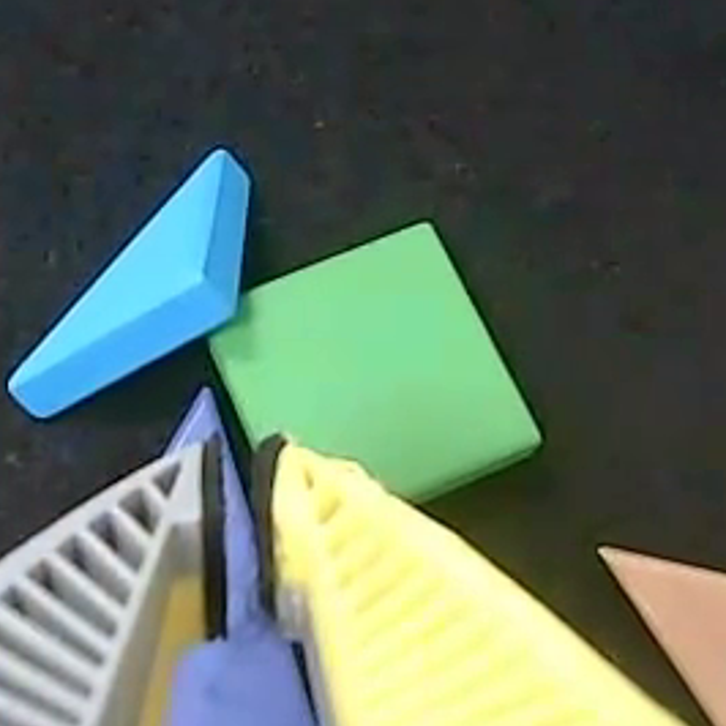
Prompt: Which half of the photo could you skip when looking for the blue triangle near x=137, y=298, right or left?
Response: right

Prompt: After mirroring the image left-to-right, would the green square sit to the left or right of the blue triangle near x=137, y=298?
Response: left

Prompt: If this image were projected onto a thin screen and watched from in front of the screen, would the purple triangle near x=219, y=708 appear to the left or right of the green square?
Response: left

